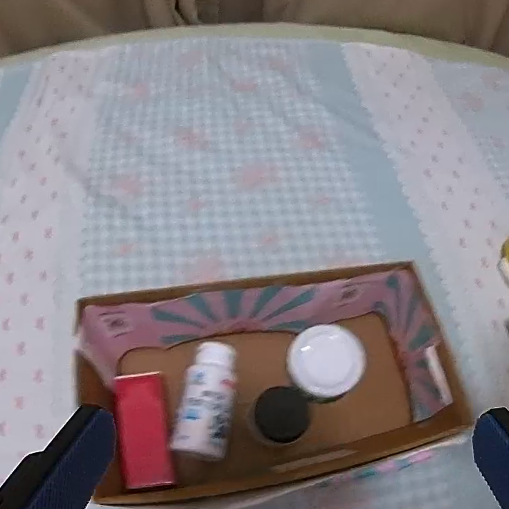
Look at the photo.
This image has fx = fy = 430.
Q1. Would pulling the red box @ (142, 440) to the right bring it closer to the centre of the photo?
A1. Yes.

Q2. If the white-lidded jar @ (325, 358) tows the white pill bottle @ (204, 402) behind it, which way is the pair heading in the image, left or right?
A2. Right.

Q3. With the photo rotated by one half turn, is the white pill bottle @ (204, 402) to the left or right of the white-lidded jar @ (325, 358)?
A3. Right.

